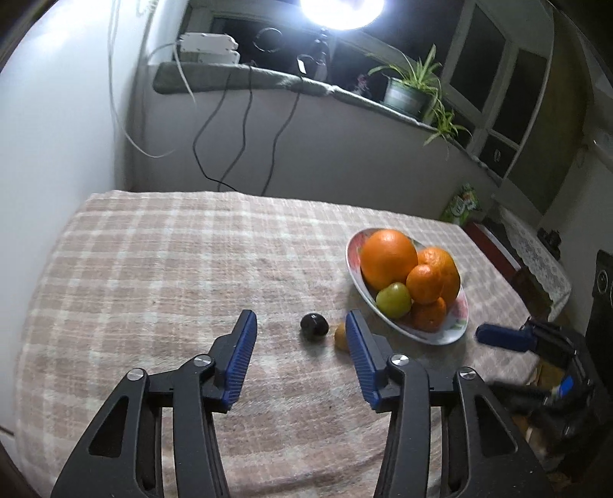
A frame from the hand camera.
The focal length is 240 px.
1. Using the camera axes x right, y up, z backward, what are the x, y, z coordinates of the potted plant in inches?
(13.2, 20.2, -22.0)
